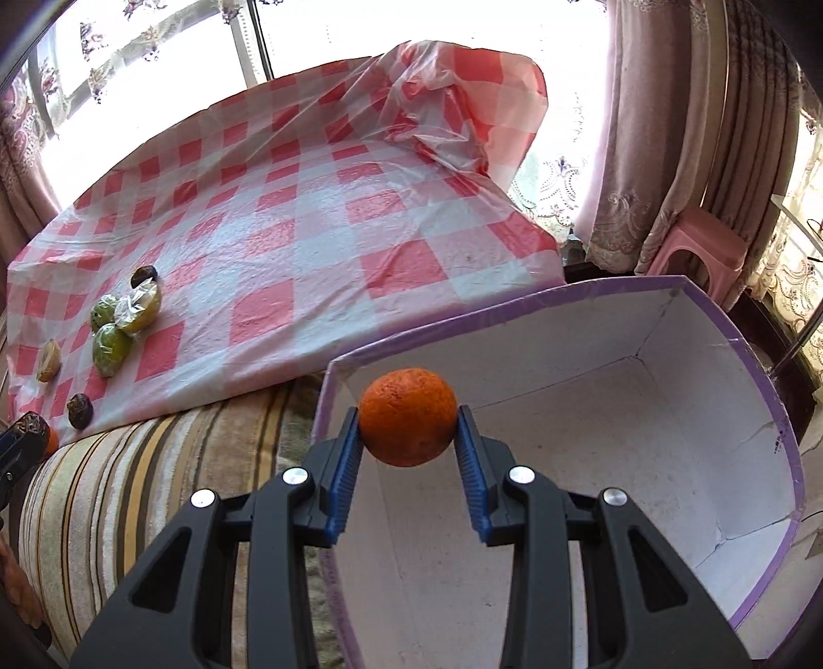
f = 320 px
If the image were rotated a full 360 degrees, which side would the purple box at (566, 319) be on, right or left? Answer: Right
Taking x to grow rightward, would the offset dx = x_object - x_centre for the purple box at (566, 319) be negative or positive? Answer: Positive
